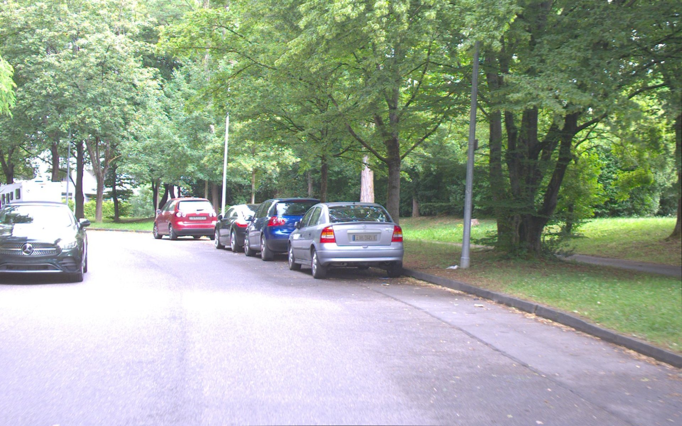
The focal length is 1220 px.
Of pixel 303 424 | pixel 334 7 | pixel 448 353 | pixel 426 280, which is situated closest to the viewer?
pixel 303 424

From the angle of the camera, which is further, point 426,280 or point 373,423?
point 426,280

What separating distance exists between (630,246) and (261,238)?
10.7m

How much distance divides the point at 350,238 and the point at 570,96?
5864 mm

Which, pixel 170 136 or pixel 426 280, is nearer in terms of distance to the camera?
pixel 426 280

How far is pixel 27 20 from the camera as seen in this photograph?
67340mm

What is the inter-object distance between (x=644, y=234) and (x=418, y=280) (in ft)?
56.0

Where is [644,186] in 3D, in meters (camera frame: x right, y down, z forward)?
(9.80, -0.71, 39.03)

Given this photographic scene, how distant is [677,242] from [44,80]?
4392 cm

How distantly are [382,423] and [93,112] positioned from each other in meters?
60.3

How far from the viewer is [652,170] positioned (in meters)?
38.5

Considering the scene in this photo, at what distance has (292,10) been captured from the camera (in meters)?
22.3

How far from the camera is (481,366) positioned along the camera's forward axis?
11086 mm

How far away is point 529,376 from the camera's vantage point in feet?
34.0

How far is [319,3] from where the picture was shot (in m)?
19.4

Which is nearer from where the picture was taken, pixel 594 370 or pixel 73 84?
pixel 594 370

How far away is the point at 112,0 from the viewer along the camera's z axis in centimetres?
6939

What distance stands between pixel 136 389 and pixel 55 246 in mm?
12346

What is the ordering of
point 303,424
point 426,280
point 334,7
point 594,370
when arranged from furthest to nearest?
point 426,280
point 334,7
point 594,370
point 303,424

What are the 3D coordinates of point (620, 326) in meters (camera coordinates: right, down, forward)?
(3.04, 1.27, 13.17)

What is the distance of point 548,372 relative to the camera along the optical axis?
35.5 ft

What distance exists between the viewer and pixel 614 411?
28.7ft

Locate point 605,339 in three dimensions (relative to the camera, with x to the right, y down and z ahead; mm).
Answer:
(2840, 1389, 12956)
